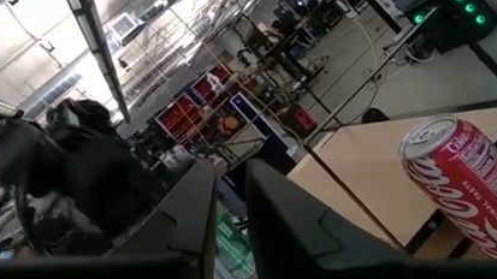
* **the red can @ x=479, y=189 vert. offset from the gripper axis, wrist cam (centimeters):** 10.6 down
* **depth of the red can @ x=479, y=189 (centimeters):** 29.5
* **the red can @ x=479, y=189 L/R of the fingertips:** right
